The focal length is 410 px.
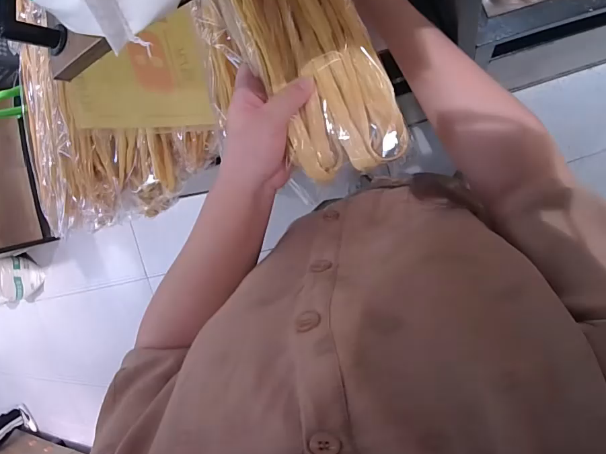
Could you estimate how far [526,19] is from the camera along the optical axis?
0.393m

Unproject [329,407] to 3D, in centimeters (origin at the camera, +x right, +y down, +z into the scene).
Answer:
(1.4, 9.3, 19.8)

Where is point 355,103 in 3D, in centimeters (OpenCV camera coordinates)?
(4.5, -10.5, 34.1)

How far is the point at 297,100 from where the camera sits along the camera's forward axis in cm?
34.2

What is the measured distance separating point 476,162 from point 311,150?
5.77 inches

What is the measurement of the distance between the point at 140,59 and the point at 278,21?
0.141 meters

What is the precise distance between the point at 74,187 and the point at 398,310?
0.488m

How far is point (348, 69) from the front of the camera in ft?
1.101

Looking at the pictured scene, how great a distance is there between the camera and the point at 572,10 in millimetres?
369

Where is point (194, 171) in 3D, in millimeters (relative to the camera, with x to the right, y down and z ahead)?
(-135, -67, 498)

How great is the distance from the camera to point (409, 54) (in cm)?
35.4

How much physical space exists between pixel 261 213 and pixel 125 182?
258 millimetres

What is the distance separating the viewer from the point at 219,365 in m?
0.248

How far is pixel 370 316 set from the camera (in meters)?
0.233

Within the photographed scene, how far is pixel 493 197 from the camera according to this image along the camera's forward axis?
13.04 inches

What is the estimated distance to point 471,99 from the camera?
0.320 meters
